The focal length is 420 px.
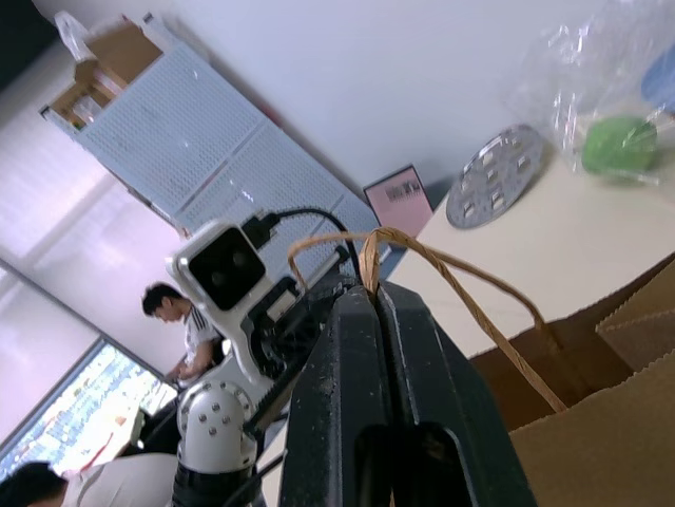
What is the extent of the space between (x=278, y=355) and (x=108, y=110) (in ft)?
3.99

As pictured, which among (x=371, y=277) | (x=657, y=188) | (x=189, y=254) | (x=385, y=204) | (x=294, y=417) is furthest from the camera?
(x=385, y=204)

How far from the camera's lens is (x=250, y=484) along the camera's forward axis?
321 mm

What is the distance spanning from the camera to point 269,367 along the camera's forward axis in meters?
0.25

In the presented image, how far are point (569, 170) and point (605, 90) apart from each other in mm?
126

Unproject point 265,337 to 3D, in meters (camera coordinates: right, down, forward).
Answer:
(-0.041, 0.050, 0.254)

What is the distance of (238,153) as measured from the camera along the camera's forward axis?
126.8 centimetres

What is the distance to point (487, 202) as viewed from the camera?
2.186 feet

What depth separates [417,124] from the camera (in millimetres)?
905

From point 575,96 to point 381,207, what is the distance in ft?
2.08

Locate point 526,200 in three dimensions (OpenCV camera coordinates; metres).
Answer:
(0.276, -0.077, 0.590)

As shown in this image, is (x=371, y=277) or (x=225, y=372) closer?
(x=371, y=277)

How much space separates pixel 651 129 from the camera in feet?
1.29

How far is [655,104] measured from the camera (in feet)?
1.29

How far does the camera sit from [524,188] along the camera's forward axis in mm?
617

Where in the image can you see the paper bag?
[591,423]

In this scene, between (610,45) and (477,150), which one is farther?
(477,150)

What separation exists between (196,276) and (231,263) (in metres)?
0.02
